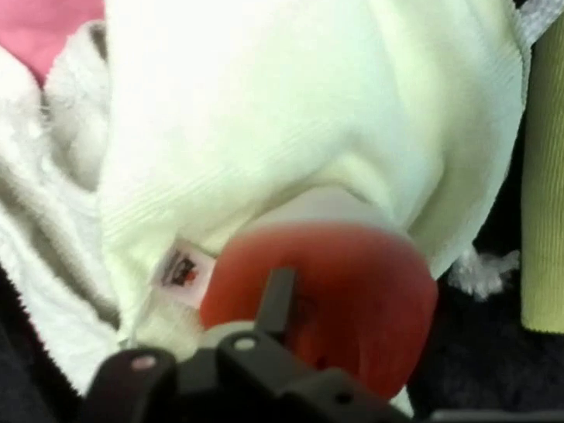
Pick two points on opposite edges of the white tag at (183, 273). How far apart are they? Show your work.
Physical span ~ 2.0 cm
Edges: (173, 300), (194, 247)
Span in the image = sqrt((194 - 173)**2 + (300 - 247)**2) = 57 px
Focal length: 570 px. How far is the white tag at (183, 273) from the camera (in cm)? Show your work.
Depth = focal length * physical span / span in the image = 570 * 2.0 / 57 = 20.0 cm
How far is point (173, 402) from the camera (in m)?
0.106
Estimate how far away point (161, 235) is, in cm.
19.0
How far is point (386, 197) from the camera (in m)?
0.211
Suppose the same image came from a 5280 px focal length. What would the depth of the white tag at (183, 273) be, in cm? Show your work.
Depth = focal length * physical span / span in the image = 5280 * 2.0 / 57 = 185.3 cm
